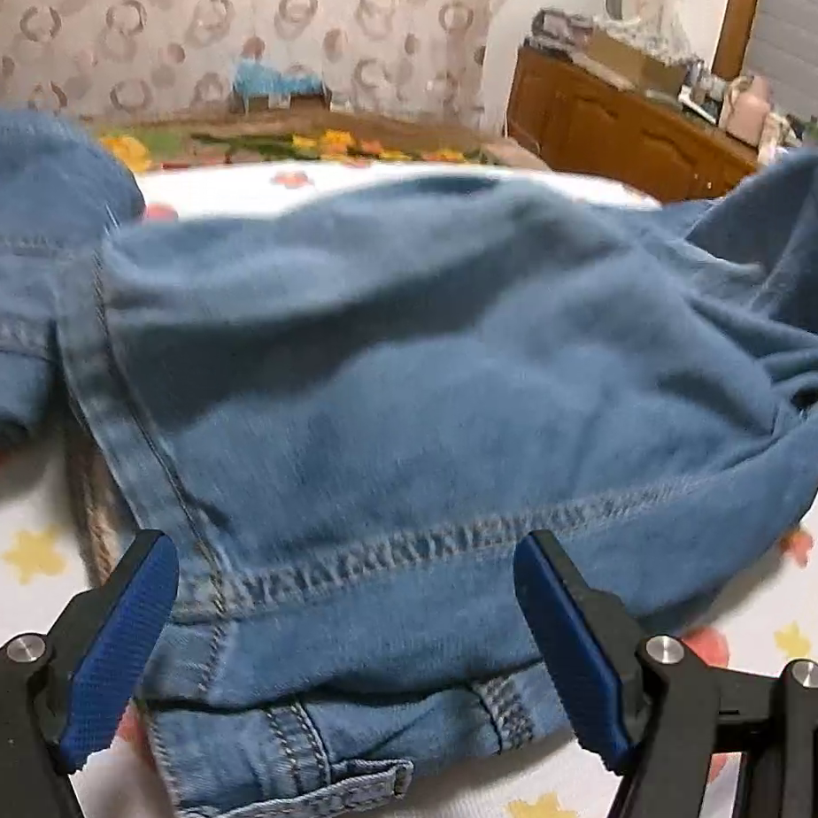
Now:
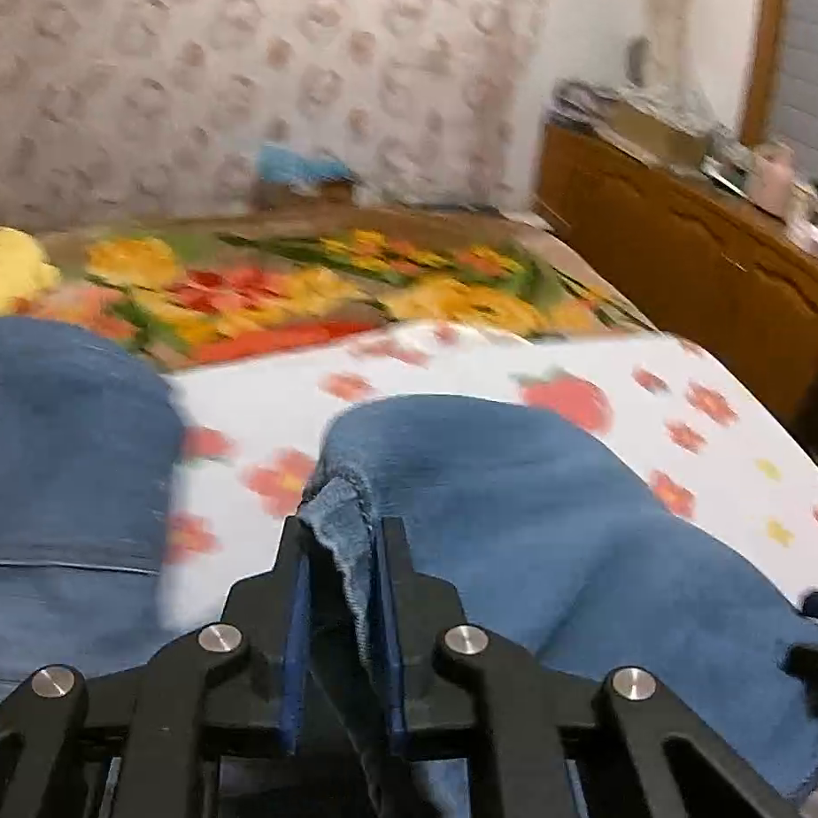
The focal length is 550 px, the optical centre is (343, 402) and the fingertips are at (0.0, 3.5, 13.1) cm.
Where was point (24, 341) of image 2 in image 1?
[1, 123]
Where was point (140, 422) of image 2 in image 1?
[104, 173]
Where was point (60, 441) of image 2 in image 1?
[24, 184]
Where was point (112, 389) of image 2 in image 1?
[82, 148]
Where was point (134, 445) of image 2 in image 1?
[97, 185]
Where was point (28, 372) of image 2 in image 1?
[2, 141]
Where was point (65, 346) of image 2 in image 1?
[39, 124]
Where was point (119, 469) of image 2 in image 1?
[76, 196]
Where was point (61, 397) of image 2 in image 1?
[30, 158]
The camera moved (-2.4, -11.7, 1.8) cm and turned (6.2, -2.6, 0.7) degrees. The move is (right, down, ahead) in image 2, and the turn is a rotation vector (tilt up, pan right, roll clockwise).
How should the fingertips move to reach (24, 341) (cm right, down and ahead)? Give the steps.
Match in image 1: (1, 123)
Lens distortion: too large to triangulate
Depth ~ 29.3 cm
Right of the camera ~ -19.5 cm
Down from the camera ~ -3.7 cm
From the fingertips = (right, down, depth) - fingertips = (-19.5, -3.7, 29.3) - (0.0, 3.5, 13.1) = (-19.5, -7.2, 16.2) cm
Between the fingers? no
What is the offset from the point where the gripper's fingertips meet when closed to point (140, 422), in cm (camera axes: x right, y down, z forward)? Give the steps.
Match in image 1: (104, 173)
Lens distortion: too large to triangulate
Depth ~ 28.9 cm
Right of the camera ~ -11.2 cm
Down from the camera ~ 1.1 cm
From the fingertips = (right, down, depth) - fingertips = (-11.2, 1.1, 28.9) - (0.0, 3.5, 13.1) = (-11.2, -2.4, 15.8) cm
Between the fingers? no
